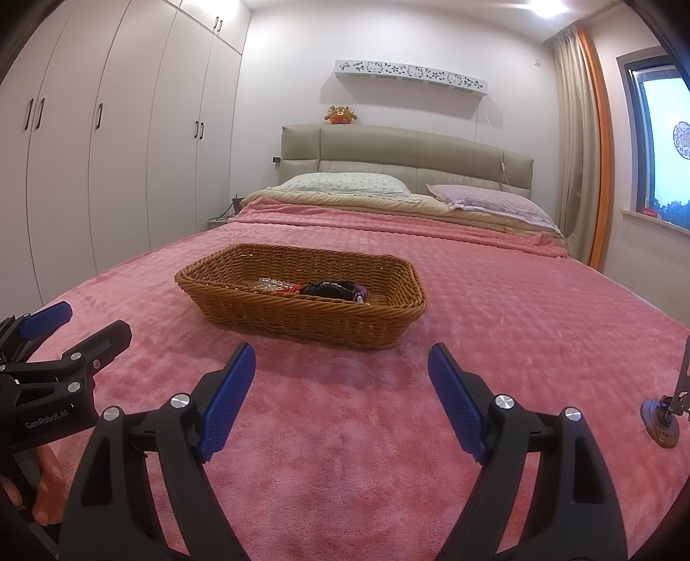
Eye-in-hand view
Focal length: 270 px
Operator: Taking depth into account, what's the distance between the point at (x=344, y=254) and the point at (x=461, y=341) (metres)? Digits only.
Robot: 0.213
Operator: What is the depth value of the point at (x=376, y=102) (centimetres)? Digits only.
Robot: 165.3
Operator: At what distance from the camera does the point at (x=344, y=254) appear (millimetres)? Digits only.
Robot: 405
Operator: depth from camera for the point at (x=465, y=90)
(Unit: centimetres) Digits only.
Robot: 148.9
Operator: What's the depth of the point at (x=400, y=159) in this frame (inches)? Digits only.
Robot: 63.6
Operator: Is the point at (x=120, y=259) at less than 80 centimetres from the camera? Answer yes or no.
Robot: No.
